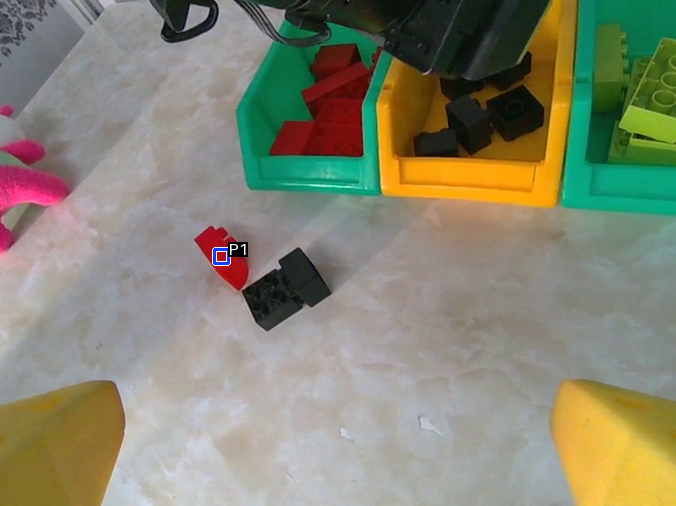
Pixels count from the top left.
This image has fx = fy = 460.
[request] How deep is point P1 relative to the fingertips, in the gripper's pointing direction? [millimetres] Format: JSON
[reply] {"value_mm": 247}
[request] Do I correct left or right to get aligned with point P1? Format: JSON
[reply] {"value": "left"}
